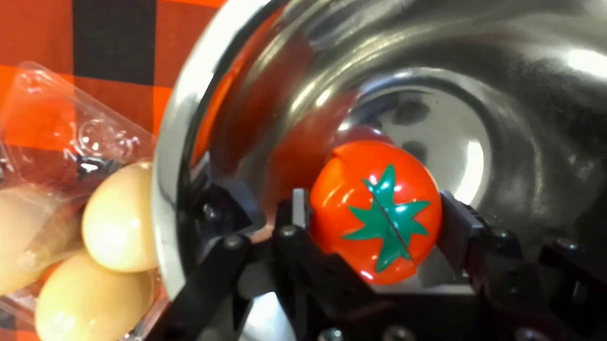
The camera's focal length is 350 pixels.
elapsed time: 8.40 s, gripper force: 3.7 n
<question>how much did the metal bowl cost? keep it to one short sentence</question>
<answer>i can't tell the bowl's price from a photo.</answer>
<question>Please report the distance between the lens and the surface at <199, 131>. [millimetres]</question>
<answer>123 millimeters</answer>
<question>What's the range from the camera to the green star-shaped leaf at pixel <379, 209> in millimetres?</question>
<answer>136 millimeters</answer>
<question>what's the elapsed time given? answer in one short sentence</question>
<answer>the elapsed time is 8.40 s.</answer>
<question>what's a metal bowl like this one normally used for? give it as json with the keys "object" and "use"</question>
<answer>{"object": "metal bowl", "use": "mixing or holding food"}</answer>
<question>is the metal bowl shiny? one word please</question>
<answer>yes</answer>
